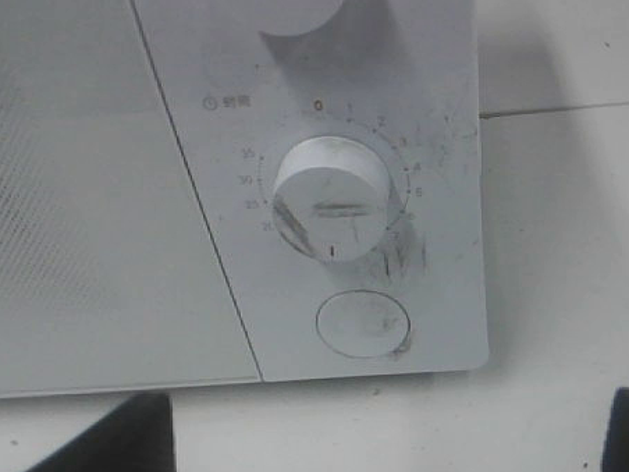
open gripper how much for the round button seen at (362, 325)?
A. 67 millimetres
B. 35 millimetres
B.
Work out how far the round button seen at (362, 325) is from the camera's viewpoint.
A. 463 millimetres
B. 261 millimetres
B.
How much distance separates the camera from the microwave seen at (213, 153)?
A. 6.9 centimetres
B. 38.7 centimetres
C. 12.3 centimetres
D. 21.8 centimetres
D.
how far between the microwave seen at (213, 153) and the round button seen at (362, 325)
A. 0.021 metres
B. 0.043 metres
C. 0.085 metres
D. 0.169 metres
C.
